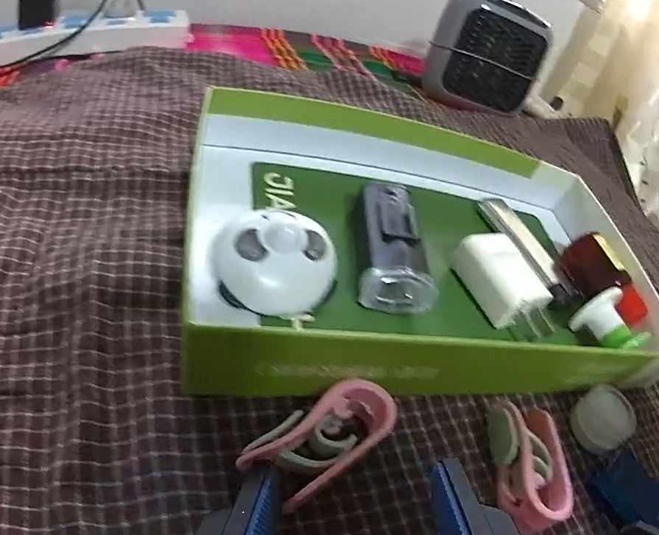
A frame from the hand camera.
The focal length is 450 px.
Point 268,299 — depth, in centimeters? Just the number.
15.6
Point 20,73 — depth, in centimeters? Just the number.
29.3
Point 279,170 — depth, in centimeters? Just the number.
22.7
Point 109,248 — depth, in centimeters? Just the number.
16.2
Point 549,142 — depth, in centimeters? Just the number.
41.6
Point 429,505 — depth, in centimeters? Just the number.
12.6
